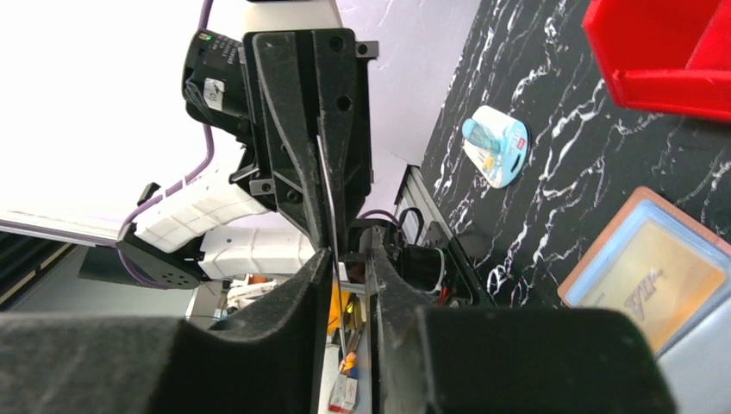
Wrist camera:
Need depth of the spot at pixel (149, 56) from the camera. In centimetres, please.
64.0

For the spot at pixel (259, 21) and the spot at pixel (143, 153), whose distance to the camera is larger?
spot at pixel (143, 153)

How far does the spot at pixel (601, 42) lie from the point of view of this shot in centimetres?
23.3

